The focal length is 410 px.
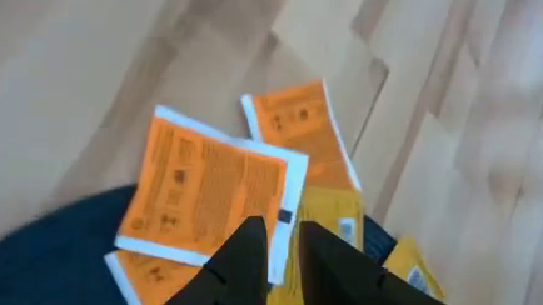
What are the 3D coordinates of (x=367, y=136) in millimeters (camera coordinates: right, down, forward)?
(61, -10, 263)

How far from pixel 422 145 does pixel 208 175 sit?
0.168m

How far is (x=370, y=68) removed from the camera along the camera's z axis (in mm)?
271

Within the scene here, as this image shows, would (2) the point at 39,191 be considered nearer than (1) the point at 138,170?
Yes

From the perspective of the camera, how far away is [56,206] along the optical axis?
16.1 cm

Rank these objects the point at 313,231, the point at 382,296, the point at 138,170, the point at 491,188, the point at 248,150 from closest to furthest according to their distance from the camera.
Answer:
the point at 382,296
the point at 313,231
the point at 138,170
the point at 248,150
the point at 491,188

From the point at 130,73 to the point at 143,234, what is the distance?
0.242ft

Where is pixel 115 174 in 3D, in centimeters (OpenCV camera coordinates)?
(-6.9, 1.0, 17.5)

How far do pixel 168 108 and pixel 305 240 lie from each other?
12.2cm

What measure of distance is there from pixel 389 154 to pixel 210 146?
13.1 cm

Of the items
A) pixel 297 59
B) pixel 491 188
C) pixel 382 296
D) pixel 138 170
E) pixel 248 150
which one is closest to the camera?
pixel 382 296

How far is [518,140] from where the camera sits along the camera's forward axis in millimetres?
364

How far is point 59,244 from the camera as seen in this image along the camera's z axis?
0.521ft

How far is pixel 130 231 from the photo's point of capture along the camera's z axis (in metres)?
0.174

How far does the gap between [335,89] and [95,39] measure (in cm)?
14.0

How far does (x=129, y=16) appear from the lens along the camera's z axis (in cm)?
18.6

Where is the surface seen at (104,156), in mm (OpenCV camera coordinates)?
(-73, 2, 174)

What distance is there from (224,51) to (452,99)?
193mm

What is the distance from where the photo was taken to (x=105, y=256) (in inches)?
6.59

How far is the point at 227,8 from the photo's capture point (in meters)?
0.216

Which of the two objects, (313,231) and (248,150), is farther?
(248,150)

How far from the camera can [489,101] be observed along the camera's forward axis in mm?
345

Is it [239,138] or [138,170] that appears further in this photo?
[239,138]
